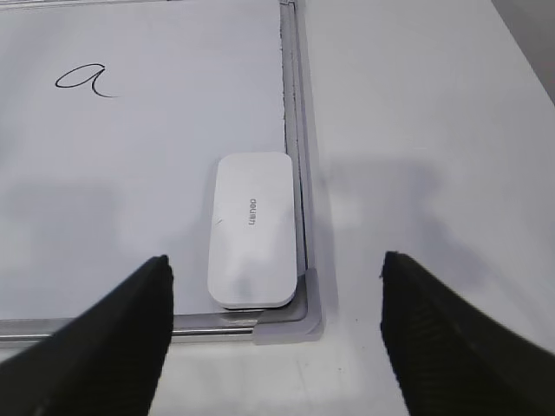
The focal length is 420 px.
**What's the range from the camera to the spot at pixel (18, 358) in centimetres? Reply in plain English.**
From where the picture was taken, the spot at pixel (18, 358) is about 7.2cm away.

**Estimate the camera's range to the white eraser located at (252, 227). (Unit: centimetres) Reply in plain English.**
The estimated depth of the white eraser located at (252, 227) from the camera is 31.1cm.

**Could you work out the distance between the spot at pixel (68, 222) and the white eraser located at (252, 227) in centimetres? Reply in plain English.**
Straight-line distance, the spot at pixel (68, 222) to the white eraser located at (252, 227): 16.0cm.

